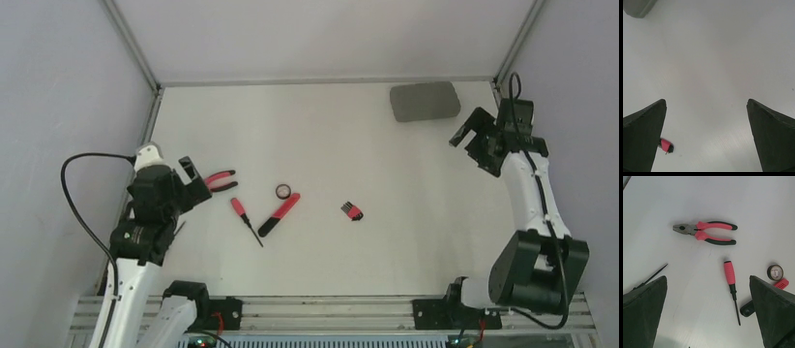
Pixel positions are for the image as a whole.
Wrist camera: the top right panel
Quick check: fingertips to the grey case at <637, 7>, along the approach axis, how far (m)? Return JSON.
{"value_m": 0.239}

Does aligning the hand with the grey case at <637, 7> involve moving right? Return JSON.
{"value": false}

